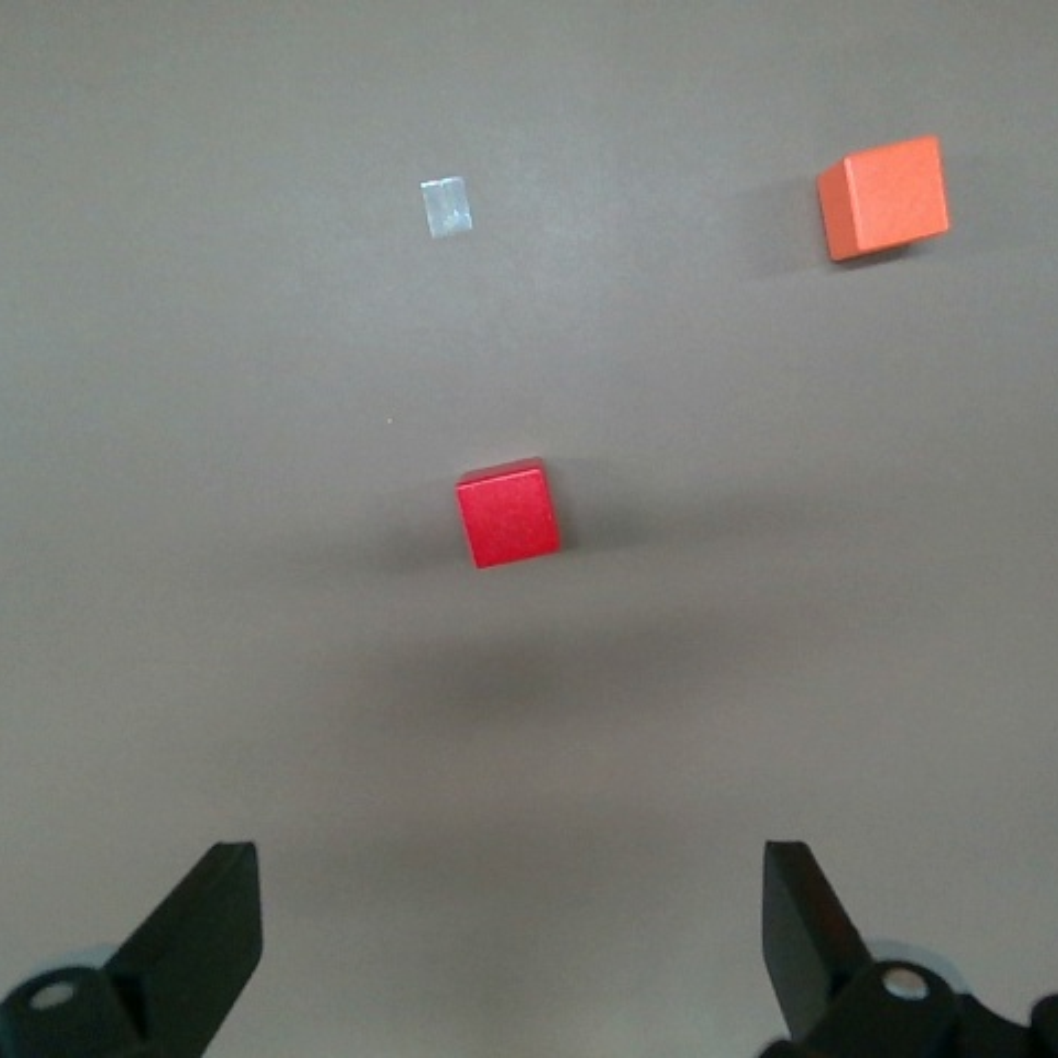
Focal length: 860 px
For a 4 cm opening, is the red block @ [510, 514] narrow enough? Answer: no
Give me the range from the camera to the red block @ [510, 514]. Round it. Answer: around 48 cm
